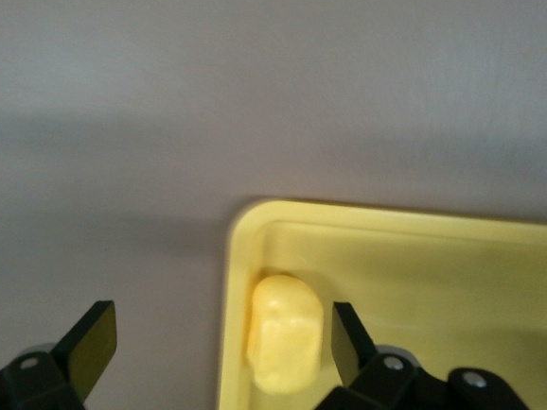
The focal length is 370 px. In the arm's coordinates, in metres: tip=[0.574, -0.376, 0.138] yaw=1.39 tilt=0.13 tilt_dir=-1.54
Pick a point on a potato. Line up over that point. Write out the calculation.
Potato: pixel (284, 344)
Where the gripper would land: (254, 248)
Offset right in the image ≈ 0.025 m
Offset up in the image ≈ -0.063 m
Image right, in the arm's axes = (cos(yaw), sin(yaw)) = (cos(1.39), sin(1.39)) = (0.180, 0.984)
Image up, in the arm's axes = (-sin(yaw), cos(yaw)) = (-0.984, 0.180)
Move = offset right * image right + offset up * image up = 0.025 * (0.180, 0.984) + (-0.063) * (-0.984, 0.180) = (0.066, 0.013) m
Goal = tip + move = (0.574, -0.376) + (0.066, 0.013) = (0.640, -0.363) m
Length of the move = sqrt(0.066^2 + 0.013^2) = 0.067 m
Already lined up (within 0.02 m)? 0.067 >= 0.02, so no
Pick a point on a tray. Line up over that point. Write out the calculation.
Tray: pixel (396, 226)
Where the gripper would land: (254, 248)
Offset right in the image ≈ 0.109 m
Offset up in the image ≈ 0.018 m
Image right, in the arm's axes = (cos(yaw), sin(yaw)) = (cos(1.39), sin(1.39)) = (0.180, 0.984)
Image up, in the arm's axes = (-sin(yaw), cos(yaw)) = (-0.984, 0.180)
Move = offset right * image right + offset up * image up = 0.109 * (0.180, 0.984) + 0.018 * (-0.984, 0.180) = (0.002, 0.110) m
Goal = tip + move = (0.574, -0.376) + (0.002, 0.110) = (0.576, -0.266) m
Length of the move = sqrt(0.002^2 + 0.110^2) = 0.110 m
Already lined up (within 0.02 m)? 0.110 >= 0.02, so no
